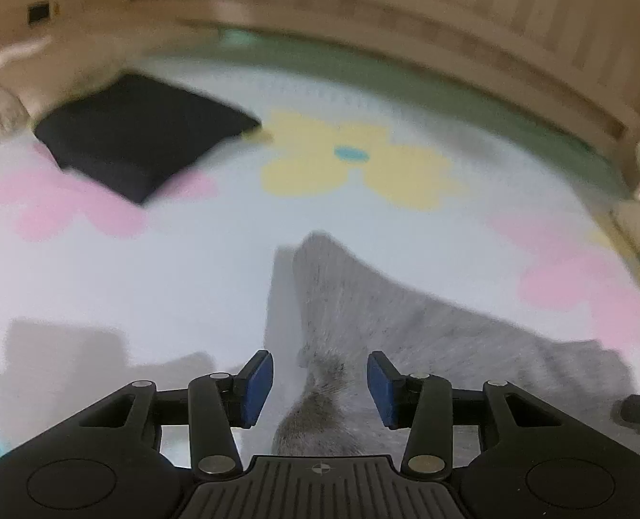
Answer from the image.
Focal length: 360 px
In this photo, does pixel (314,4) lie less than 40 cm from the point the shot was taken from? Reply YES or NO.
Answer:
NO
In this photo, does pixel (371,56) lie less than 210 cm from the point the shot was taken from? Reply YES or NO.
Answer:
YES
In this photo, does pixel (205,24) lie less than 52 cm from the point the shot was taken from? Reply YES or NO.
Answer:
NO
